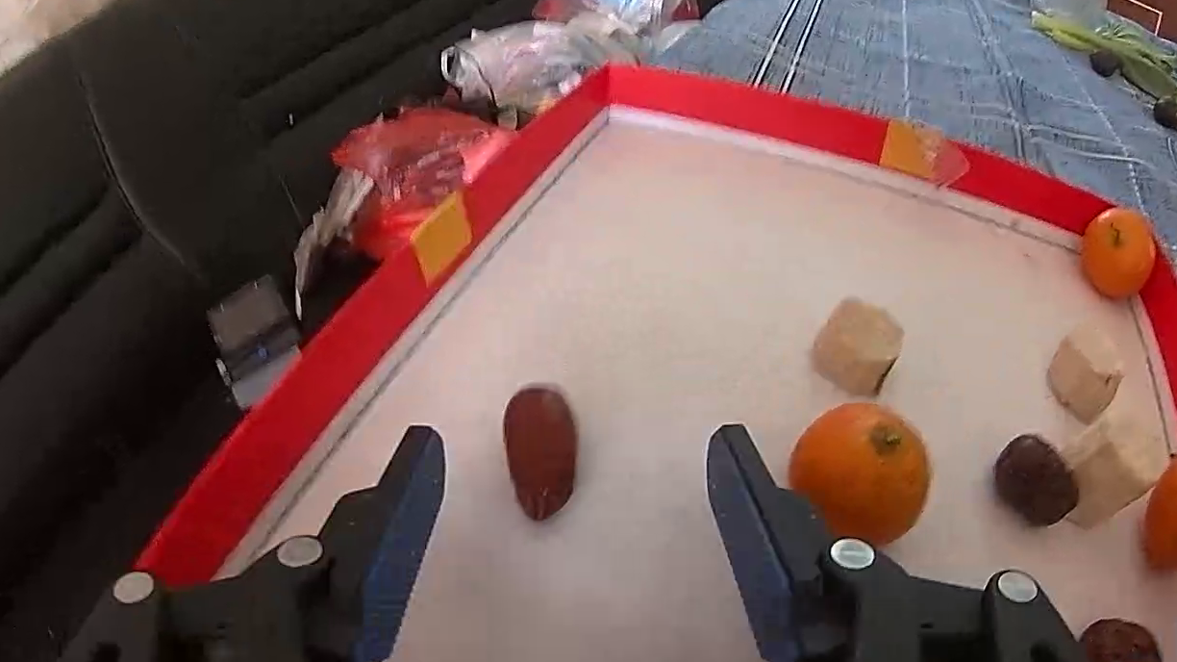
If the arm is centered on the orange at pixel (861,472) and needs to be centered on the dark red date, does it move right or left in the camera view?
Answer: Left
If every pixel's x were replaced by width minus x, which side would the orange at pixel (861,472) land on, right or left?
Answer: Left
